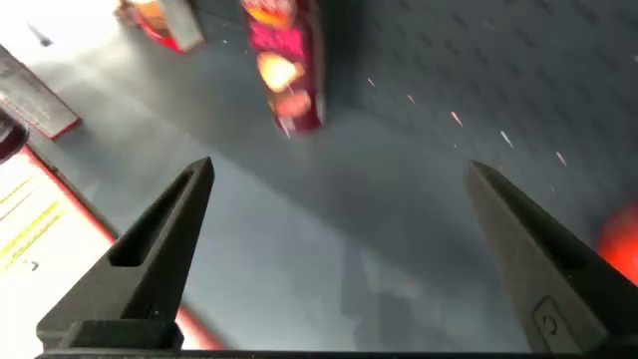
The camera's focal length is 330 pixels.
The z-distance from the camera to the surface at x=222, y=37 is 0.493 meters.
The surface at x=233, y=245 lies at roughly 0.334 meters from the camera.
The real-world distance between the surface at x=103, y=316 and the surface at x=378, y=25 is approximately 0.297 meters.
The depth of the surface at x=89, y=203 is 0.376 meters.
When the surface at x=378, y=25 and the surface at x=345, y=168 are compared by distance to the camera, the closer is the surface at x=378, y=25.
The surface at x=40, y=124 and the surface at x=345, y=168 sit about 0.388 meters from each other.
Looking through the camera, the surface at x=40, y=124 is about 0.411 meters away.
